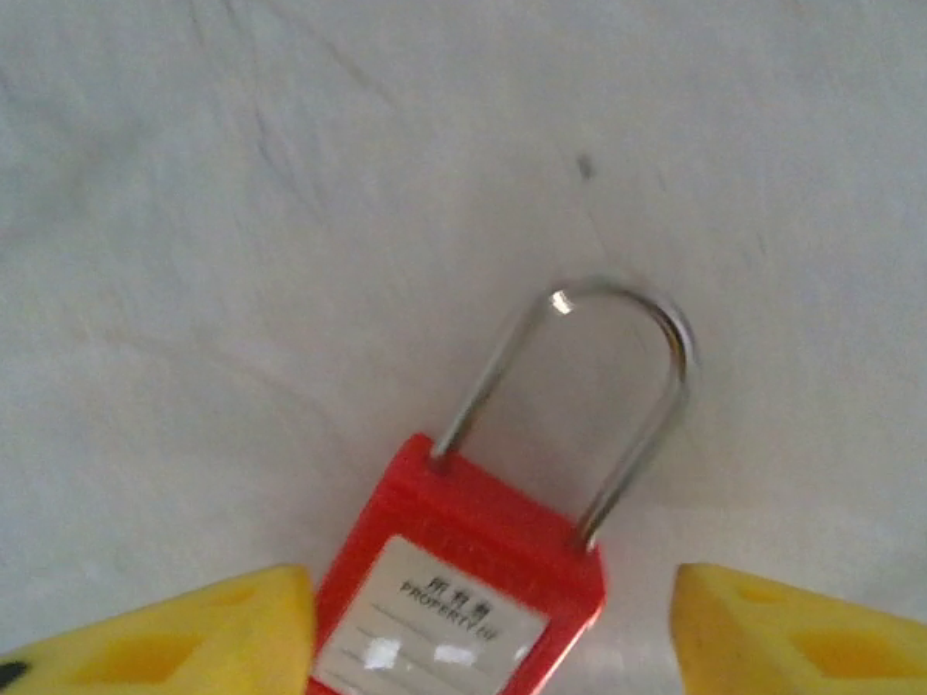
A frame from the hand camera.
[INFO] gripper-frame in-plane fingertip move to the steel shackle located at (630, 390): 2.3 centimetres to the right / 2.4 centimetres up
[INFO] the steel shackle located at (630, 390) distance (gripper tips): 4.0 centimetres
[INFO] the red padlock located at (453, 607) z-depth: 9.9 centimetres
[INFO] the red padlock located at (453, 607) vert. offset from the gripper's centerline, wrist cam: 0.6 centimetres down
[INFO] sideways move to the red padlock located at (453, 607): 0.6 centimetres to the left
